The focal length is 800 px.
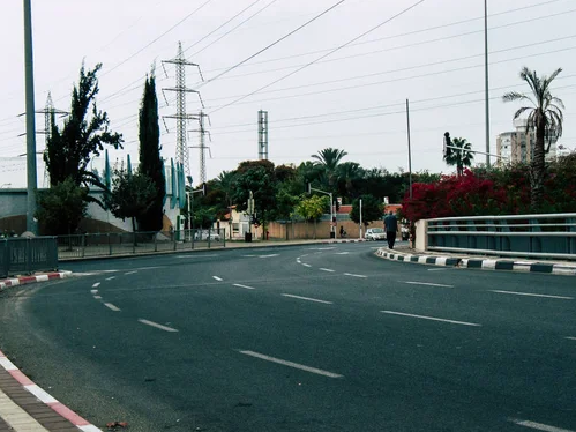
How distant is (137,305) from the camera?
15.3m

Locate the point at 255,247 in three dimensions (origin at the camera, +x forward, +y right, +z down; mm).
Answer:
(55871, -2241, 2203)

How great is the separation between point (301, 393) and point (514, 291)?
8.71 meters

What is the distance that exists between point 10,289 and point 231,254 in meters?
20.9

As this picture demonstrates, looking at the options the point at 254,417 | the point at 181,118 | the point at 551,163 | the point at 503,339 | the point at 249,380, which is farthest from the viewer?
the point at 181,118

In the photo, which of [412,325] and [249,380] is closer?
[249,380]

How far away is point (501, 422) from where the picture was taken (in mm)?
5868

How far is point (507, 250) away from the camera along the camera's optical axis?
23910 mm

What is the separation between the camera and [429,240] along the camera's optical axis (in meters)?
31.2

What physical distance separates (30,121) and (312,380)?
2049 centimetres

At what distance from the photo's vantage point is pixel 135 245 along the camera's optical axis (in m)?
45.5

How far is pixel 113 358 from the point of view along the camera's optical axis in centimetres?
948

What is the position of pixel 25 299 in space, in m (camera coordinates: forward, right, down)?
(17.76, -5.74, 1.83)

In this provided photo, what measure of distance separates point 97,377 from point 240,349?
1.88 m

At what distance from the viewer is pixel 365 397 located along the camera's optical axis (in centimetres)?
685

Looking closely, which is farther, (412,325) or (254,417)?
(412,325)

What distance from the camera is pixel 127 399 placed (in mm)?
7295

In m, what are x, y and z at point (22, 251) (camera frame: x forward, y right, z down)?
(25.27, -8.28, 1.10)

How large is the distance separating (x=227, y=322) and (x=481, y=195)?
69.7ft

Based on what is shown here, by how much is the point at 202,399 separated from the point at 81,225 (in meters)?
53.8

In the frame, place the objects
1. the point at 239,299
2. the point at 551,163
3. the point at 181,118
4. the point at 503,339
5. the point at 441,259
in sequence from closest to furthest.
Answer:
1. the point at 503,339
2. the point at 239,299
3. the point at 441,259
4. the point at 551,163
5. the point at 181,118

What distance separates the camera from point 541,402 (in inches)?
252

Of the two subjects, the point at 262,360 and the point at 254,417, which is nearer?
the point at 254,417
